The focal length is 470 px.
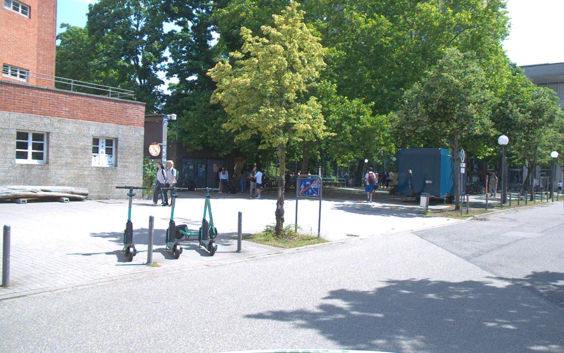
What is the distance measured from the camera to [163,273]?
7762 millimetres

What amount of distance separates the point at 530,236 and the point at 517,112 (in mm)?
15268

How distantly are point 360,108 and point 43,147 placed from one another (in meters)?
17.3

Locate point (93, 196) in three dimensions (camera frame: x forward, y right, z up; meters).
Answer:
(19.66, -7.99, -0.89)

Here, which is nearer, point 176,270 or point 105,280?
point 105,280

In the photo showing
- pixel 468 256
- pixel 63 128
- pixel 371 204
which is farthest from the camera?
pixel 371 204

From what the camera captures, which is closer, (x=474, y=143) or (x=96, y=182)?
(x=96, y=182)

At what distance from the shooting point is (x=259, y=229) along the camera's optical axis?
13597 mm

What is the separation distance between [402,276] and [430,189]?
62.6 ft

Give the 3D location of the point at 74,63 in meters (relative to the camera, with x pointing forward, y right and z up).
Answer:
(35.96, -16.07, 7.94)

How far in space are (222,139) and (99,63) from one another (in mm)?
10752

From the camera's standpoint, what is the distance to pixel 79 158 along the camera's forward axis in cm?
1912

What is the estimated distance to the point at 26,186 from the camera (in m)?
17.5

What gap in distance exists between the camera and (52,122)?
18258mm

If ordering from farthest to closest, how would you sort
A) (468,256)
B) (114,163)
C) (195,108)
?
1. (195,108)
2. (114,163)
3. (468,256)

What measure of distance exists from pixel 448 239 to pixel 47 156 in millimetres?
14836

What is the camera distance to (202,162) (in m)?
34.0

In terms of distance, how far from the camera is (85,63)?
36299 millimetres

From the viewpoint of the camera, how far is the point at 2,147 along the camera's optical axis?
55.2 ft

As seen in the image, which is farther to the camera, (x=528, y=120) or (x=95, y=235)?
(x=528, y=120)

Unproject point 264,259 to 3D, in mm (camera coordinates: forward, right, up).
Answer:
(9277, -440, -1592)

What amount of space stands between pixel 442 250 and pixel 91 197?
47.4 ft

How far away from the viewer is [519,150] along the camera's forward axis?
122ft
